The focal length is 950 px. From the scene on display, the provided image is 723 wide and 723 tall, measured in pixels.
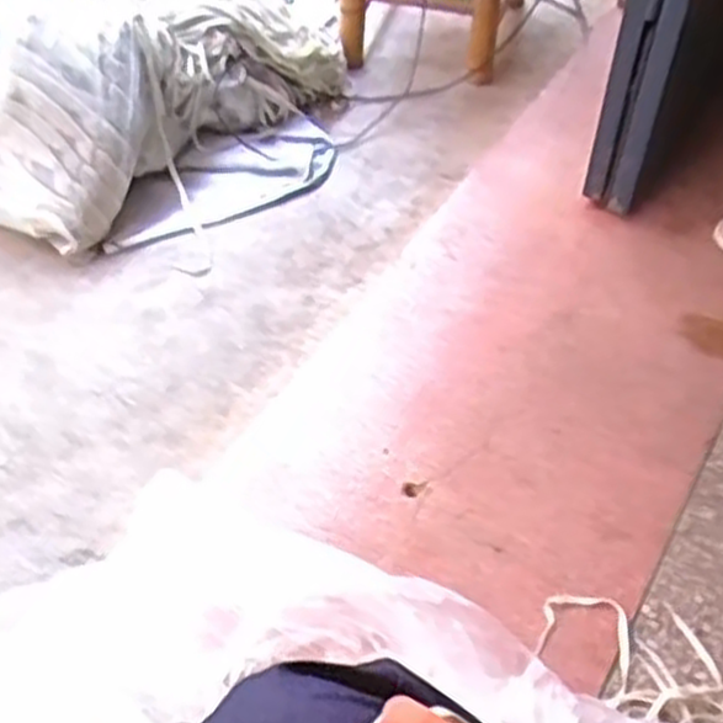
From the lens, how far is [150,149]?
5.051 ft

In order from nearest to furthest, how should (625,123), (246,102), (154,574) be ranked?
(154,574) < (625,123) < (246,102)

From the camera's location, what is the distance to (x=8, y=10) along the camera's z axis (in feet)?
4.595

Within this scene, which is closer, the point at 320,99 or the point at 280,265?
the point at 280,265

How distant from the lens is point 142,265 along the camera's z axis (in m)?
1.448

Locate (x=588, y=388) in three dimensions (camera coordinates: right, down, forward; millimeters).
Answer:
(295, 36, 1250)

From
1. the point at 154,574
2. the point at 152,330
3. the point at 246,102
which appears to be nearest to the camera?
the point at 154,574

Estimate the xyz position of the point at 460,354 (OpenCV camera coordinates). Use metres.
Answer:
(0.132, -0.009, 1.288)

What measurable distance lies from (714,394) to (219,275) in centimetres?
71.9

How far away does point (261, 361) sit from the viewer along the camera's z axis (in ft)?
4.207

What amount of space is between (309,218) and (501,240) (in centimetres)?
30.4

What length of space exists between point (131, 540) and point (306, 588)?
0.236 meters

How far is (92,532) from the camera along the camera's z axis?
107.1 centimetres

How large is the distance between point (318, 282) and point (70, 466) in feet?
1.529

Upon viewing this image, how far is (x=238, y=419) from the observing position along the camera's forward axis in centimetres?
120.7

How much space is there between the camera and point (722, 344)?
1.325 m

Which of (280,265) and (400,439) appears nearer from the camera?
(400,439)

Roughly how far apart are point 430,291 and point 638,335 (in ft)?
0.979

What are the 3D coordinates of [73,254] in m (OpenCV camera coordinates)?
(-0.439, -0.163, 1.442)

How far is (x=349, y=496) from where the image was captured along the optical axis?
110.8 cm

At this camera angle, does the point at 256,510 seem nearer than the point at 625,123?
Yes

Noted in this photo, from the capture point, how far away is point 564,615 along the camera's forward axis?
3.276 ft

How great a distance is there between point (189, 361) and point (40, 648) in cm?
50.0
